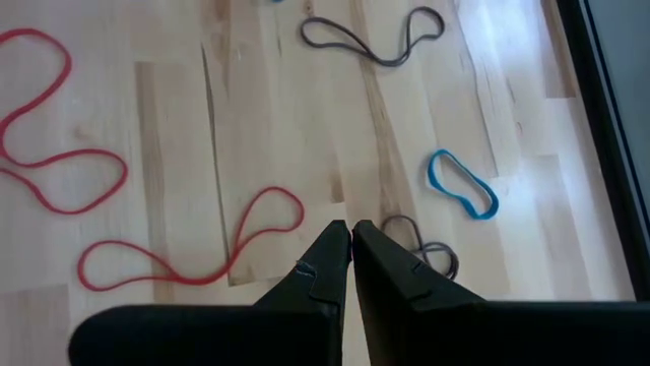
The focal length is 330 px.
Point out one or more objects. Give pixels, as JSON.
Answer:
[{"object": "red band", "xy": [197, 281]}, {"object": "grey band", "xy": [421, 249]}]

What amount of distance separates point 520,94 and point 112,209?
0.347 m

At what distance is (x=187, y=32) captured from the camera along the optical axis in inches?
9.07

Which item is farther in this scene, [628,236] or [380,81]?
[628,236]

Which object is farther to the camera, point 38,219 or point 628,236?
point 628,236

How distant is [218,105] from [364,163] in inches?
4.44

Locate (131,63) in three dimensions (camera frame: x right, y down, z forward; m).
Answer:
(-0.126, -0.078, 0.216)

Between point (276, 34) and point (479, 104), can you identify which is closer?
point (276, 34)

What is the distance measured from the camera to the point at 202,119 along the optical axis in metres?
0.223

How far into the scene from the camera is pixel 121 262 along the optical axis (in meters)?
0.196

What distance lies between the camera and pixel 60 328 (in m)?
0.183

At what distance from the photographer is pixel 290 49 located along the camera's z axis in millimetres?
250

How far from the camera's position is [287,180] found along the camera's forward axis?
23.3 centimetres

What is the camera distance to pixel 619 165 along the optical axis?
310mm

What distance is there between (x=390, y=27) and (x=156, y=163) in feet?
0.700

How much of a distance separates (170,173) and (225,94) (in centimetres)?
6.6

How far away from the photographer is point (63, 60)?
0.673 feet

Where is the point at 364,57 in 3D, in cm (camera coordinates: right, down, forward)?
(3.4, -10.1, 26.7)
